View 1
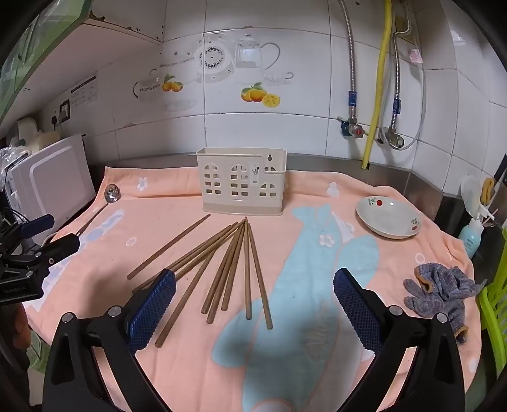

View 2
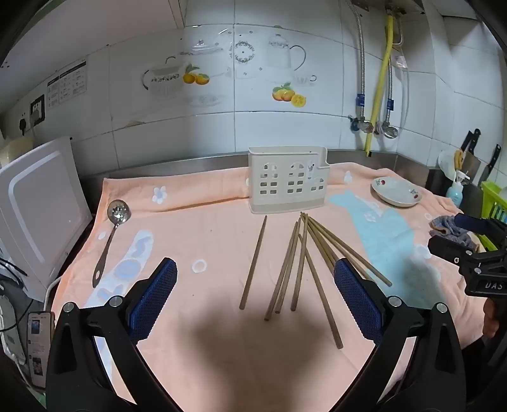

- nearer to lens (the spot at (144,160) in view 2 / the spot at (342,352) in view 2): The spot at (342,352) in view 2.
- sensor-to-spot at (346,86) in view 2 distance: 47.1 cm.
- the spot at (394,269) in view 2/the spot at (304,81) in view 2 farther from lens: The spot at (304,81) in view 2.
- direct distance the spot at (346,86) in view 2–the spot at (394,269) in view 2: 51.7 cm.
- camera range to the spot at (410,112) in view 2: 49.2 cm.
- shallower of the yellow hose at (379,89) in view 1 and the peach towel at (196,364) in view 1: The peach towel.
